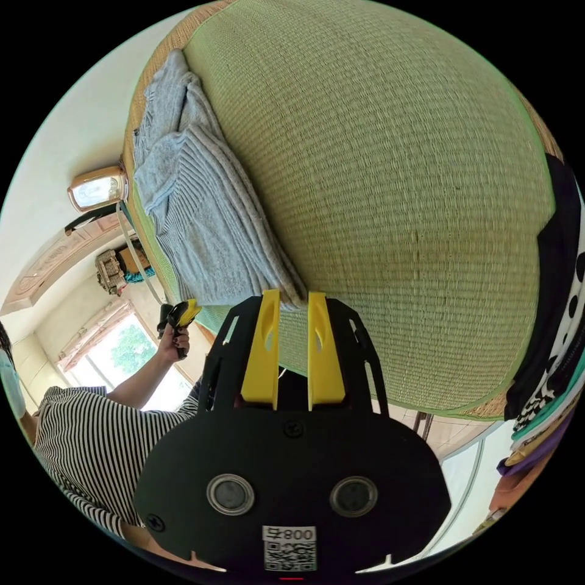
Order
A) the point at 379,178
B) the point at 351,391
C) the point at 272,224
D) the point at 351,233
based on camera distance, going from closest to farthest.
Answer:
the point at 351,391 < the point at 379,178 < the point at 351,233 < the point at 272,224

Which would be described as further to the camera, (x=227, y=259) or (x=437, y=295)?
(x=227, y=259)

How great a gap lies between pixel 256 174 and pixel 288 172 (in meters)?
0.04

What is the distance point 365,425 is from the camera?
0.145 ft

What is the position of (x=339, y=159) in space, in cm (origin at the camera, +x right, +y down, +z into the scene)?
(3.1, -9.4, 9.3)

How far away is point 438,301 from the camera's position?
101 millimetres

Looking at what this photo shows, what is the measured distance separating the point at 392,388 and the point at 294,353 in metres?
0.15

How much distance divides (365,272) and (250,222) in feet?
0.38

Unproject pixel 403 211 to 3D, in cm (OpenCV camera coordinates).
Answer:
(7.0, -5.5, 8.9)

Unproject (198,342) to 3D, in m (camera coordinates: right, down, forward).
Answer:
(-1.919, 0.904, 3.006)

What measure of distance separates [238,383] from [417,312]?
13.5 cm

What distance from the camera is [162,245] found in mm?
396

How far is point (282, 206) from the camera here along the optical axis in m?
0.14

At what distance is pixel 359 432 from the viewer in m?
0.04

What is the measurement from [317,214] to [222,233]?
13.6cm

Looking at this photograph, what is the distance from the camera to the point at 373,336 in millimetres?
156

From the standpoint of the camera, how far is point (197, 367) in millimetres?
2968

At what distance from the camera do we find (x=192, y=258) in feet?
1.02

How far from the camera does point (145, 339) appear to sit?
2.26 m

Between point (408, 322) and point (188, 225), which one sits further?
point (188, 225)

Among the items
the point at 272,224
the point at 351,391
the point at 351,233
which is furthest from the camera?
the point at 272,224

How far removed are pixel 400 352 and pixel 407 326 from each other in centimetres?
3.5

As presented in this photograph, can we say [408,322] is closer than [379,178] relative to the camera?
No
